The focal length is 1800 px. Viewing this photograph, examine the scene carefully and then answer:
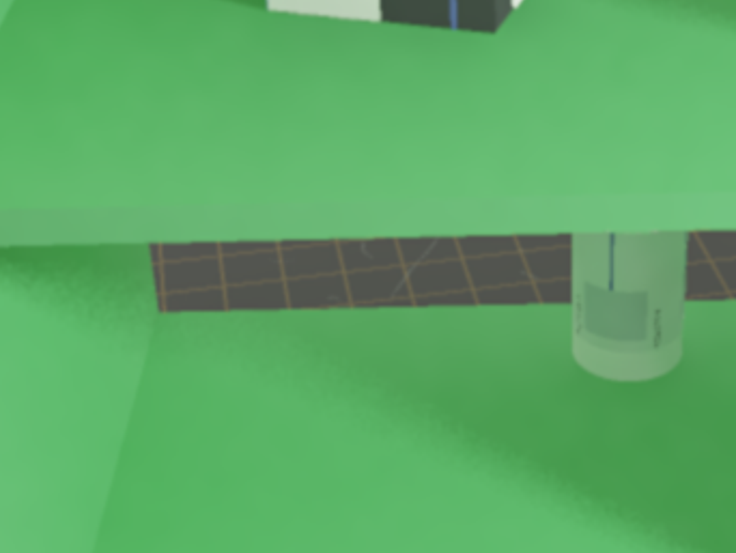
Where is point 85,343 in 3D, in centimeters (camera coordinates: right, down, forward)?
(-11.2, 2.6, 71.4)

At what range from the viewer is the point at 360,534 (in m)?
0.72

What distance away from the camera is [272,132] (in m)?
0.52

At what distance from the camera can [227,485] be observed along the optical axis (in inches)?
29.49

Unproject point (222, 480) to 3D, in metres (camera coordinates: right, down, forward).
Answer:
(-0.061, 0.085, 0.752)

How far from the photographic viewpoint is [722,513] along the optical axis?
2.343 feet

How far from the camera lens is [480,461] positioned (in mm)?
752

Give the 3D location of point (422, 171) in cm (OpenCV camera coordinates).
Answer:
(1.5, -2.9, 49.9)

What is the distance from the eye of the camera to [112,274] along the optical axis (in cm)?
76.8

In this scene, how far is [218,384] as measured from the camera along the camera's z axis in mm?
812

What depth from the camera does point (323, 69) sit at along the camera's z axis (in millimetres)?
559

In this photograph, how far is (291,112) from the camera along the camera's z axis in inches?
21.04
